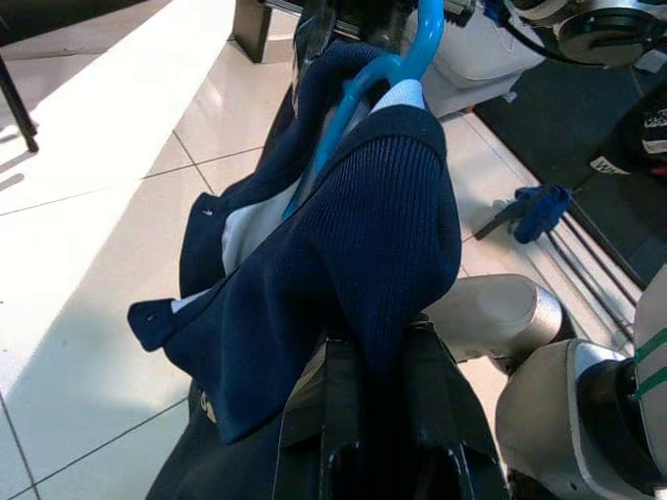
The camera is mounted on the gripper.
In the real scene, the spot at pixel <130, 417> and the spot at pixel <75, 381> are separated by 11.7 cm, point to point.
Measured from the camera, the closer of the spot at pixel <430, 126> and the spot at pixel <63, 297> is the spot at pixel <430, 126>.
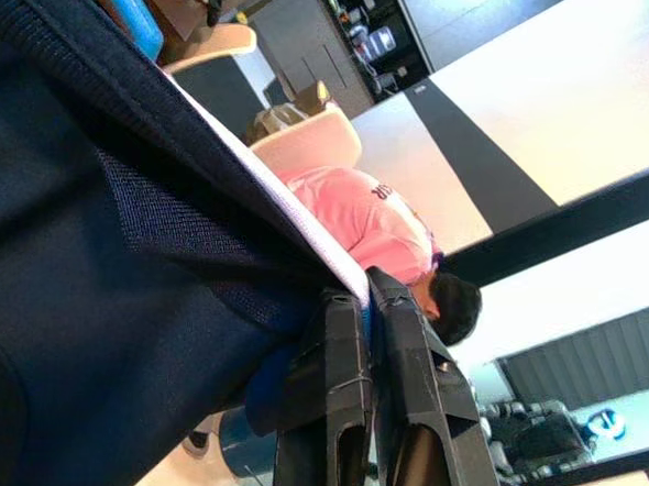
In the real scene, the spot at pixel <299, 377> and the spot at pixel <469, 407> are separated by 2.7 cm, point to point.
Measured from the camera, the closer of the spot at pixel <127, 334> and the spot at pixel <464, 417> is the spot at pixel <464, 417>.
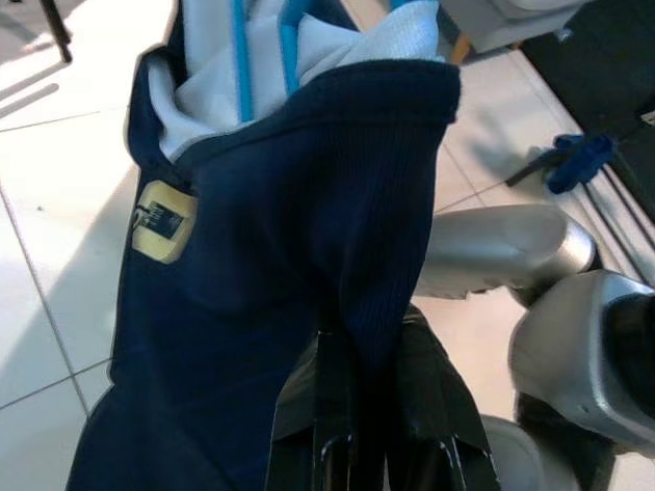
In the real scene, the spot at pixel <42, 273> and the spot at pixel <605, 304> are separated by 85.8 cm, point to point.
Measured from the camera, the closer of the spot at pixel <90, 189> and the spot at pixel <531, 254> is the spot at pixel <531, 254>.
